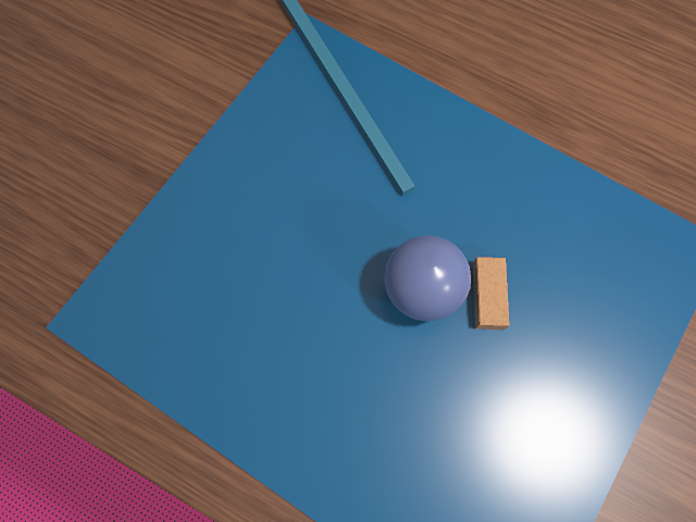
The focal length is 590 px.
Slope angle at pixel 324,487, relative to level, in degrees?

0

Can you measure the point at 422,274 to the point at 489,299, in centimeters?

7.7

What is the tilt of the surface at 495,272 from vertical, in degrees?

90

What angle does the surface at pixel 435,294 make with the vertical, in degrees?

52

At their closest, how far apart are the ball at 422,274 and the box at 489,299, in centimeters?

1.3

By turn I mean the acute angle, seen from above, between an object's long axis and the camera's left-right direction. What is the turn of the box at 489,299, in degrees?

88

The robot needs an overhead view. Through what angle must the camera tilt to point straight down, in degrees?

18

